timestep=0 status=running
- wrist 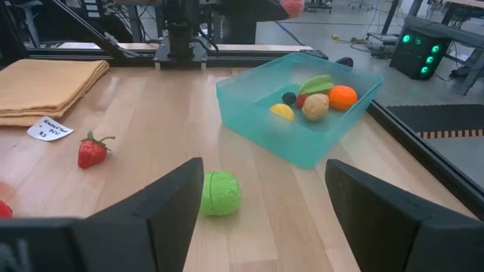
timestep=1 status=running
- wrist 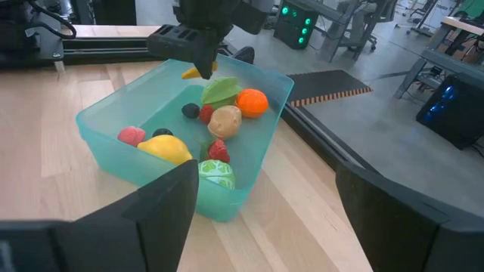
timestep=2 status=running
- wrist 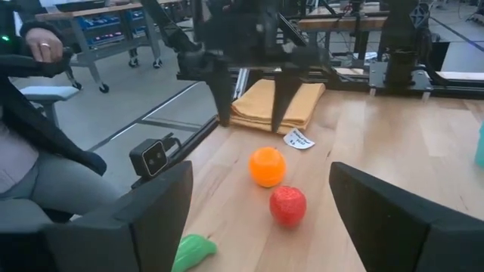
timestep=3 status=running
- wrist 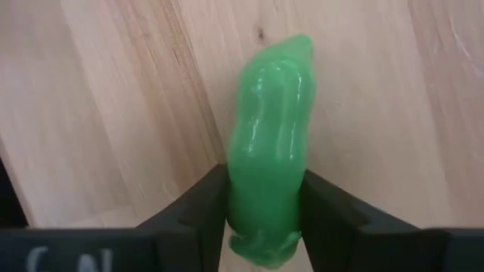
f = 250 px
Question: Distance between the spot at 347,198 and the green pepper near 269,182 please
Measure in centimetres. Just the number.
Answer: 2.4

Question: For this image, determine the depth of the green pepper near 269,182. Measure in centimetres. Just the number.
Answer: 8.2

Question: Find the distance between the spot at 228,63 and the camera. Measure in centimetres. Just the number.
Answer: 9.5

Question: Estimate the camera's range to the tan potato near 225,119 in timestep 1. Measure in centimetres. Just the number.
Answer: 33.9

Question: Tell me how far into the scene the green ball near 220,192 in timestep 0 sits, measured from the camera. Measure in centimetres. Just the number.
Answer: 25.2

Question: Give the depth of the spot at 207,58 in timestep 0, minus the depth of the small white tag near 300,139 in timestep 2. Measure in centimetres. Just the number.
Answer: 16.4

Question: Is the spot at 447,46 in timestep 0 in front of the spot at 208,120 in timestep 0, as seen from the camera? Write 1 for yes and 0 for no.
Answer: 0

